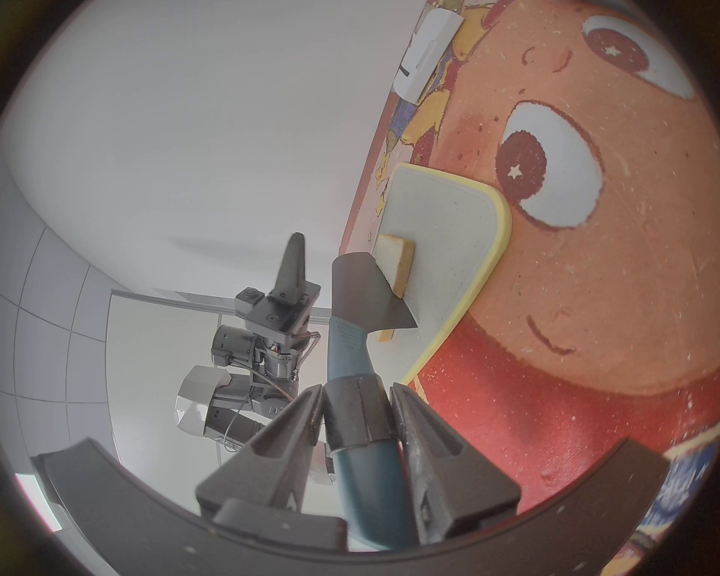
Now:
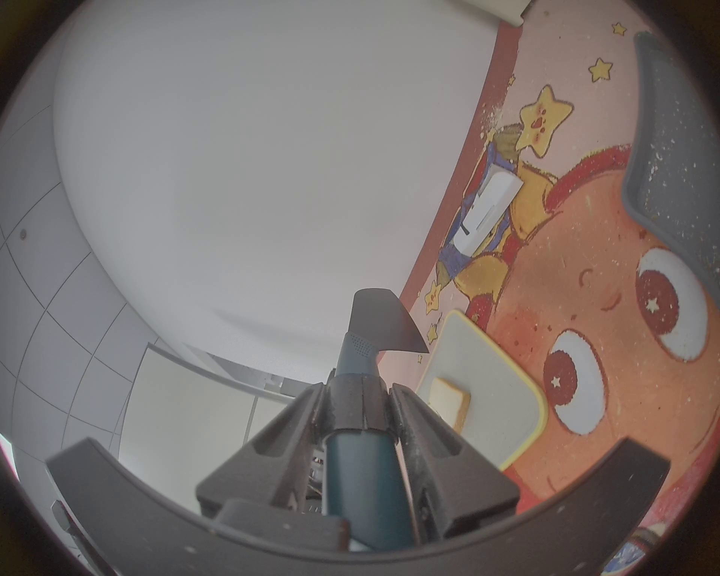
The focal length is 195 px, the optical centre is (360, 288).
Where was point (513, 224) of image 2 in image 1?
[454, 54]
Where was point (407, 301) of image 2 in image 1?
[362, 191]
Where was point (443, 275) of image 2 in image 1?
[392, 142]
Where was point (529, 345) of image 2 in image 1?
[475, 150]
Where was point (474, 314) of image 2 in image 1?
[417, 156]
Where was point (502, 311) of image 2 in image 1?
[444, 135]
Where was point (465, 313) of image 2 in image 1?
[409, 161]
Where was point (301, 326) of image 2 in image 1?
[258, 237]
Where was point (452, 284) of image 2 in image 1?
[399, 143]
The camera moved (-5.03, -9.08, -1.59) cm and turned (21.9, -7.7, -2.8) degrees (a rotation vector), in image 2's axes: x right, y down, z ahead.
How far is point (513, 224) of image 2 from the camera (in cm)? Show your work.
Match in image 1: (454, 54)
Lens distortion: too large to triangulate
Estimated depth ≈ 16.6 cm
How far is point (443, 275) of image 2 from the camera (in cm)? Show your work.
Match in image 1: (392, 142)
Lens distortion: too large to triangulate
Estimated depth ≈ 32.7 cm
